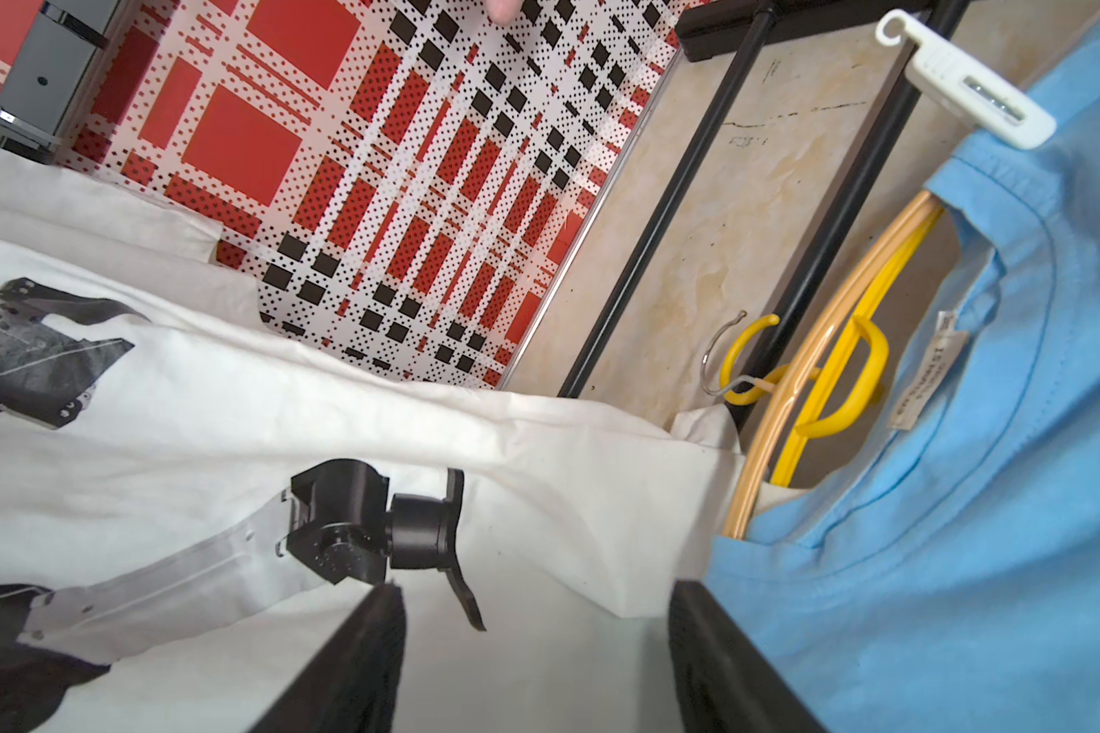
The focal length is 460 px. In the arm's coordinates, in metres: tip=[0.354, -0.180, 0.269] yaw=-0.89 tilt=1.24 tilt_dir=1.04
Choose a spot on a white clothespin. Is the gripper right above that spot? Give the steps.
White clothespin: at (944, 72)
Spot straight below the gripper: (786, 646)
Error right in the picture: about 0.129 m
Error up in the picture: about 0.181 m
Picture right, in the arm's axes = (cos(yaw), sin(yaw)) = (cos(-0.89), sin(-0.89)) = (0.629, -0.777)
Picture up, in the arm's axes = (-sin(yaw), cos(yaw)) = (0.777, 0.629)
Move = error right * picture right + error up * picture up = 0.129 * (0.629, -0.777) + 0.181 * (0.777, 0.629) = (0.222, 0.014) m
New position = tip + move = (0.354, -0.180) + (0.222, 0.014) = (0.576, -0.166) m
Distance to move = sqrt(0.222^2 + 0.014^2) = 0.222 m
Lined up (within 0.02 m)? 0.222 >= 0.02, so no
